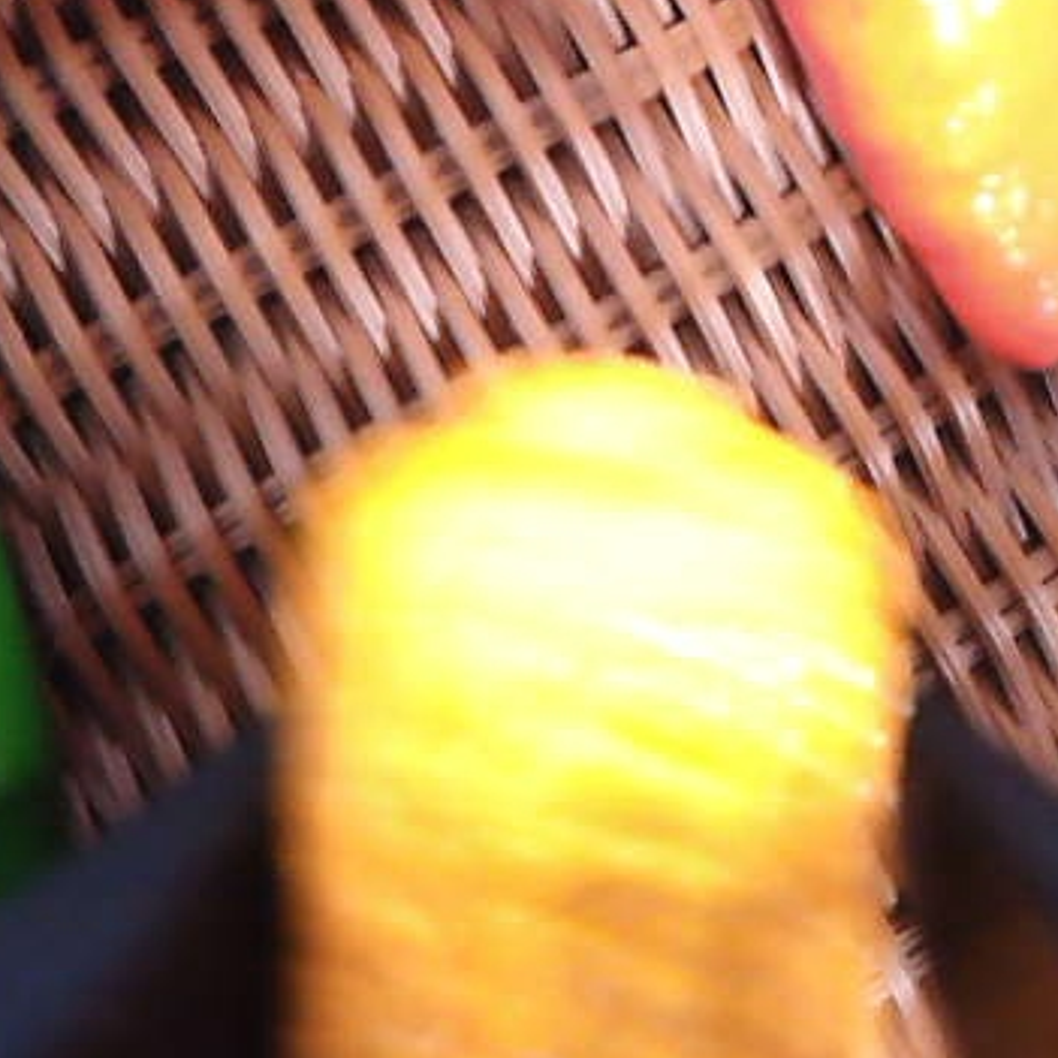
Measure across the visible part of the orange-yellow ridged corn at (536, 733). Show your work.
Real span ≈ 4.5 cm
Edge pixels: (278, 733), (902, 733)
Span in pixels = 902 - 278 = 624 px
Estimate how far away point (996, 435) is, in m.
0.14
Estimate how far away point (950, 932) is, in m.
0.10
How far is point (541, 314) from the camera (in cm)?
14.0
